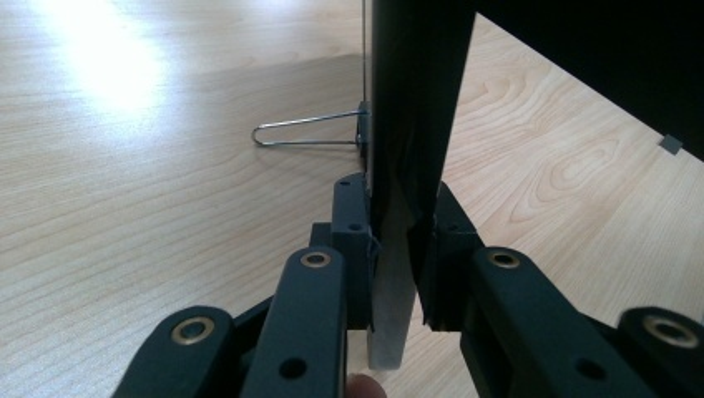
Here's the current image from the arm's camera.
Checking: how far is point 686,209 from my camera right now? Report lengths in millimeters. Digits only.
338
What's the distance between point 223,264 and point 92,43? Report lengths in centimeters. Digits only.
19
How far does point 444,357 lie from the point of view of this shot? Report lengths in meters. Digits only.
0.17
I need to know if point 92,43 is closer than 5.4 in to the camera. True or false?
false
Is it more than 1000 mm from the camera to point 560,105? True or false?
false
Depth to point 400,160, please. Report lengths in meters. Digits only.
0.07
